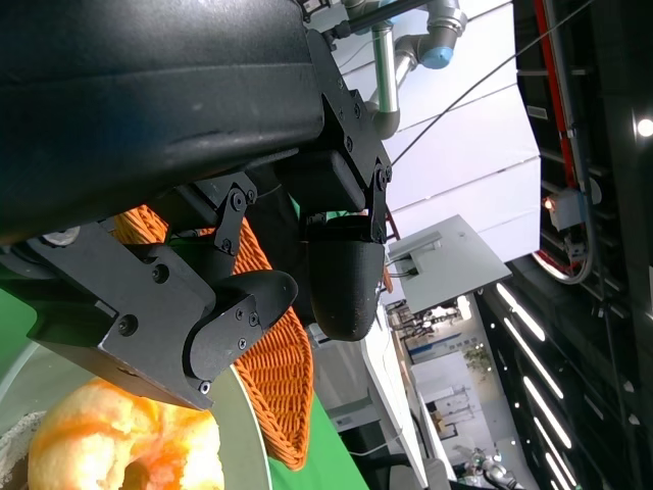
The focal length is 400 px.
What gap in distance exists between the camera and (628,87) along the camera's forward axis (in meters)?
2.853

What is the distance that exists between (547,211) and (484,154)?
9.700ft

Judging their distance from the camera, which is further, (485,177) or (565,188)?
(565,188)

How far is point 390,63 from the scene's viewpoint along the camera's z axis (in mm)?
1306

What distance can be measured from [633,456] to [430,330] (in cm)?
252.3

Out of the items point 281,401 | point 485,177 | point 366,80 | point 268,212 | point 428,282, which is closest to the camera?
point 281,401

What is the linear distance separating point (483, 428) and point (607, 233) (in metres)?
2.877

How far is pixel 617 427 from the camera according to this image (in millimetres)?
4799

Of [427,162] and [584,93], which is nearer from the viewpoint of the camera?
[427,162]

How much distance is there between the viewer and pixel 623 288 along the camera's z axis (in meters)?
4.015

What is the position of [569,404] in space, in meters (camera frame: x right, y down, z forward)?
(3.071, 2.060, 5.125)

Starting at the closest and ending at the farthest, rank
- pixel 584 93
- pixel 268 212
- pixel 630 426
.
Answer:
pixel 268 212 → pixel 584 93 → pixel 630 426

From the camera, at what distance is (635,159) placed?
10.041 feet

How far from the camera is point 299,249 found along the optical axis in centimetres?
93.4

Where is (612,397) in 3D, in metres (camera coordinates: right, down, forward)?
(3.287, 1.783, 4.639)

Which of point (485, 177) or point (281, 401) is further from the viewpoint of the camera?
point (485, 177)

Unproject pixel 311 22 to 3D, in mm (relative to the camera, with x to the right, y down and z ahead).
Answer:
(-68, -709, 1264)

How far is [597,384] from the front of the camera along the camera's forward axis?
15.544 feet

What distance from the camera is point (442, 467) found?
1832mm

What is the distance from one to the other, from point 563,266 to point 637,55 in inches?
105.99

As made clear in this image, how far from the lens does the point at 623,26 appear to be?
263.5cm

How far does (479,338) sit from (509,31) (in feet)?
13.387

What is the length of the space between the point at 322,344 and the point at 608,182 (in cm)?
379.9
